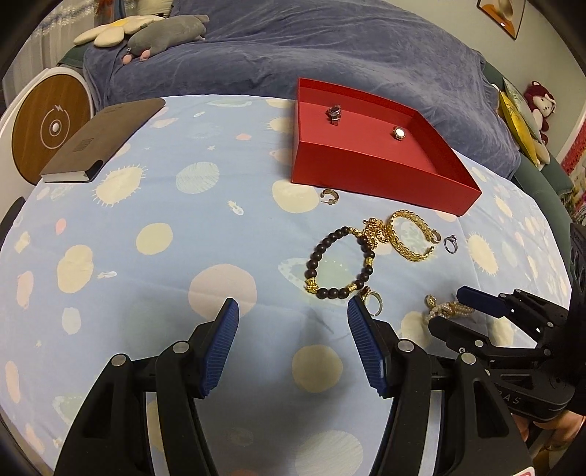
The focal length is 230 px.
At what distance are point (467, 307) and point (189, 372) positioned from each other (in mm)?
227

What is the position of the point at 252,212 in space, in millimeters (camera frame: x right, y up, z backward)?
(-36, 29, -195)

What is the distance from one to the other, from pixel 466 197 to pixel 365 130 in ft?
0.640

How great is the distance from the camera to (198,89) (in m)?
0.625

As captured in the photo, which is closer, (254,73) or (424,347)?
(424,347)

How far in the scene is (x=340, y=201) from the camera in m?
0.220

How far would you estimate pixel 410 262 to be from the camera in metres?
0.194

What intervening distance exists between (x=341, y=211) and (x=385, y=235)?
49mm

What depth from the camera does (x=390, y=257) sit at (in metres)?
0.193

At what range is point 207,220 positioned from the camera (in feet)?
0.599

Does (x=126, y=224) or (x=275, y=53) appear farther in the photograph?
(x=275, y=53)

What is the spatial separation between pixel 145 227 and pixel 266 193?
116 millimetres

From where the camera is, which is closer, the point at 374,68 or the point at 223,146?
the point at 223,146

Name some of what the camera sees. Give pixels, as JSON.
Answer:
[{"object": "dark bead bracelet", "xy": [341, 263]}]

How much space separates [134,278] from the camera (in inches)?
5.61

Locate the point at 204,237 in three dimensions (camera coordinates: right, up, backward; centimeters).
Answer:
(-7.3, 0.8, -17.4)

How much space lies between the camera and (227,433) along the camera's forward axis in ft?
0.326

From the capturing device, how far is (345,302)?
0.163 metres
